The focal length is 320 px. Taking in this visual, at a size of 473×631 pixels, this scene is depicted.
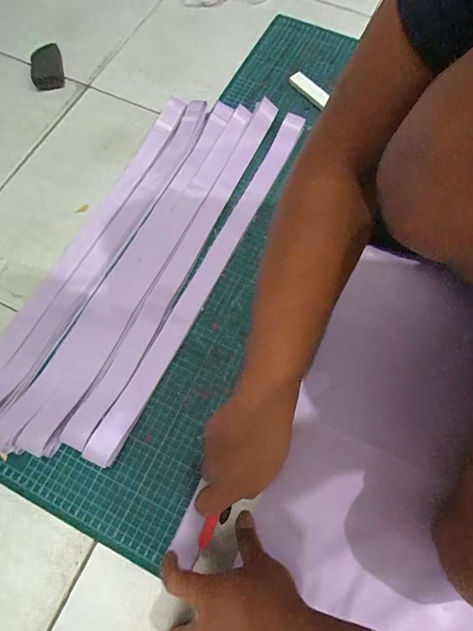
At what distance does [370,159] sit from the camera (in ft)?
0.86

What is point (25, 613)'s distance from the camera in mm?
343

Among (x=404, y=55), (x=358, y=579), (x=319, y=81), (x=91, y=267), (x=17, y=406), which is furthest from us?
(x=319, y=81)

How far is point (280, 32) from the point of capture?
61.3cm

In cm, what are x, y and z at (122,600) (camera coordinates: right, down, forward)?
(-12.2, 30.4, 34.7)

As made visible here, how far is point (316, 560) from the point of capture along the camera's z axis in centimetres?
33.5

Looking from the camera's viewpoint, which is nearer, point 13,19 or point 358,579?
point 358,579

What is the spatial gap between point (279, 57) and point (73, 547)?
31.61 inches

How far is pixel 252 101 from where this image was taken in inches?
22.24

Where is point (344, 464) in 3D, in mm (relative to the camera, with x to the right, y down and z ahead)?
(125, 173, 377)

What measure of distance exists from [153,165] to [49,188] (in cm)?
16.2

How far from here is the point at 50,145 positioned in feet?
1.74

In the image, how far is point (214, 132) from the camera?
51.4cm

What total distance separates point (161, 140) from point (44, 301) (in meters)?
0.31

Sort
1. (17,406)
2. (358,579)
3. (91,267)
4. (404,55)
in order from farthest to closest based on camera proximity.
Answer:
(91,267)
(17,406)
(358,579)
(404,55)

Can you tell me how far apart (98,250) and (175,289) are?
0.13 meters

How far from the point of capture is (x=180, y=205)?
1.602ft

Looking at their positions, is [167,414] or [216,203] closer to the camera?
[167,414]

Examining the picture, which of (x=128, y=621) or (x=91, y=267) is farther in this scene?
(x=91, y=267)

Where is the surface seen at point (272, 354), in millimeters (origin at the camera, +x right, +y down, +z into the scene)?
(30, 33, 277)

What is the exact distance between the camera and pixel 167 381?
1.354 ft

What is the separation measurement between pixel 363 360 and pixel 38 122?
0.65 meters

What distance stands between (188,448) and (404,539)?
0.26 m
